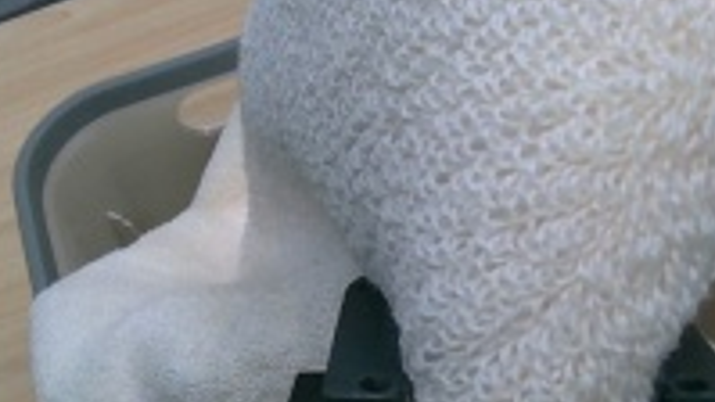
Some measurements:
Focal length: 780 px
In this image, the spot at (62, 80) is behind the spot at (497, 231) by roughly 34.3 cm.
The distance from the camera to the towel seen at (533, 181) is 7.8 cm.
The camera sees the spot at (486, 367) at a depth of 7.7 cm.
